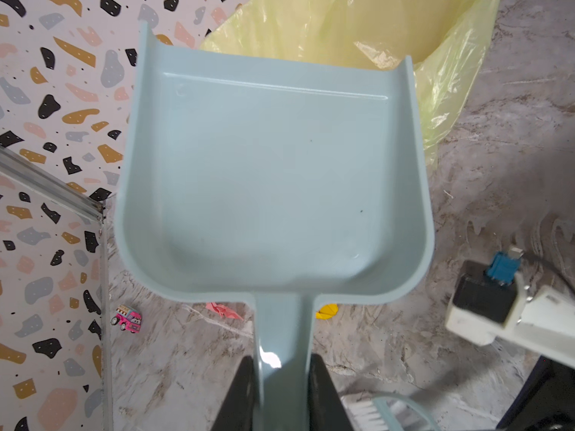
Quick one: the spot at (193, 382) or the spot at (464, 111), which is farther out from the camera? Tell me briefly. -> The farther one is the spot at (464, 111).
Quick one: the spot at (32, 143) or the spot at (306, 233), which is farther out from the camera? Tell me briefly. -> The farther one is the spot at (32, 143).
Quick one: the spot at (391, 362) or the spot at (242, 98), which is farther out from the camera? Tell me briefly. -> The farther one is the spot at (391, 362).
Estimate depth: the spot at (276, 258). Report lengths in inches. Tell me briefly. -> 4.6 in, roughly.
